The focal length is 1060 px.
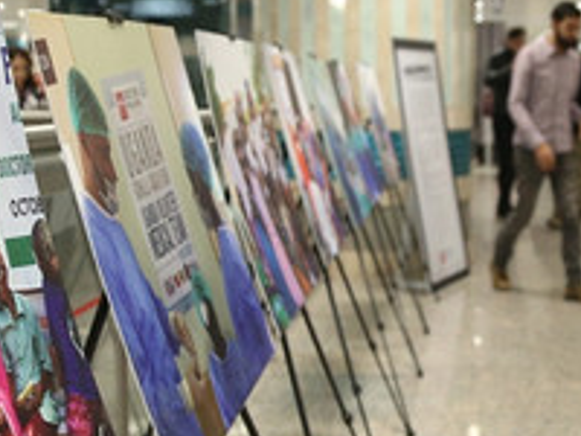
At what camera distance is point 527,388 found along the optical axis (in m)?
4.29

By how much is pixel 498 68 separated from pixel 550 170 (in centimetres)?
423

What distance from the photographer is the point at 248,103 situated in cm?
267

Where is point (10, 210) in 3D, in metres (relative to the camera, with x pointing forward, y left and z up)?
(1.26, 0.31, 0.01)

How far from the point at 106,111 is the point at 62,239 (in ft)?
4.86

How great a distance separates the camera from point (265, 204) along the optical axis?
101 inches

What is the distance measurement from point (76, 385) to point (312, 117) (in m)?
2.37

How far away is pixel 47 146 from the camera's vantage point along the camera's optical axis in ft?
9.88

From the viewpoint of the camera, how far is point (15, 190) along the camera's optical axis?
50.5 inches

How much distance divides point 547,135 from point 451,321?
1266 mm

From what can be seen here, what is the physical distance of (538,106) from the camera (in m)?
5.95

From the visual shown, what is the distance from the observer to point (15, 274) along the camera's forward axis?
4.09 ft

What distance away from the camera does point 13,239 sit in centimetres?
126

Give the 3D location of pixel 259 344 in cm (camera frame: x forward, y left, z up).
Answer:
(214, 5, -25)

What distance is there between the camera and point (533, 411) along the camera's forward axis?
3.97m

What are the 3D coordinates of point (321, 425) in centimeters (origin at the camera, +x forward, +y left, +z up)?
(397, -12, -77)
